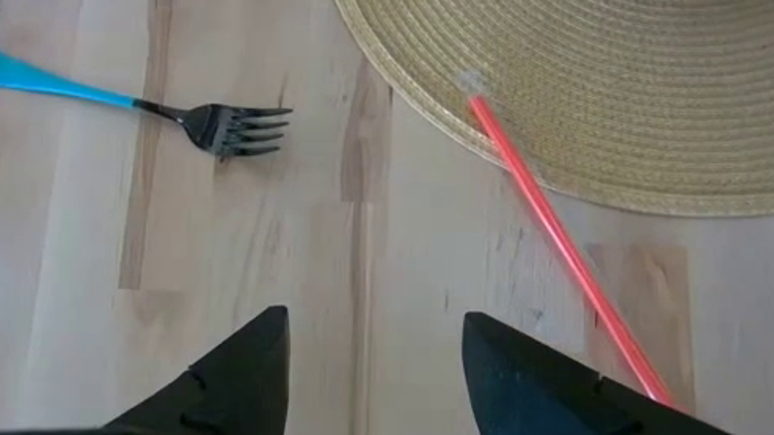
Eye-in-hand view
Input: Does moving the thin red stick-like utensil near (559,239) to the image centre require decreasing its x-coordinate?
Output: Yes
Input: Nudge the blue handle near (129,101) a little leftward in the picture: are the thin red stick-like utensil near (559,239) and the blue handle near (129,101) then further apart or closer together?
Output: Further apart
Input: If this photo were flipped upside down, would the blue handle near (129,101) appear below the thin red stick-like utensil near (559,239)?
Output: Yes
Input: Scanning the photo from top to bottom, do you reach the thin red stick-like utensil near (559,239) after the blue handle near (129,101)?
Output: Yes
